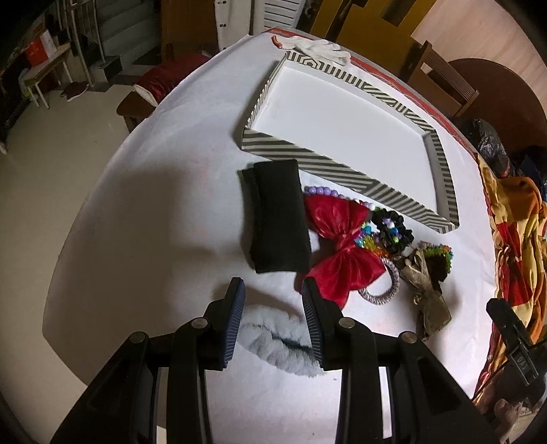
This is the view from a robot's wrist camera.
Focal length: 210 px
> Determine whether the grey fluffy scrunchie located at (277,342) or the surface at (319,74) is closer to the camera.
the grey fluffy scrunchie located at (277,342)
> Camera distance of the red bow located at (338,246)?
18.6 centimeters
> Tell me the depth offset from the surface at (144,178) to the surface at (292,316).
-4.6 centimeters
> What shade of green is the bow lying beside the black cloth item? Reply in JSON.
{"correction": "The bow is not green", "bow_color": "red"}
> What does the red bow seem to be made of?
It seems to be made of soft fabric.
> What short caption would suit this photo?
Hair accessories beside an open box
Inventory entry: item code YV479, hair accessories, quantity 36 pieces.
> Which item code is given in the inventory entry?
The item code is YV479.
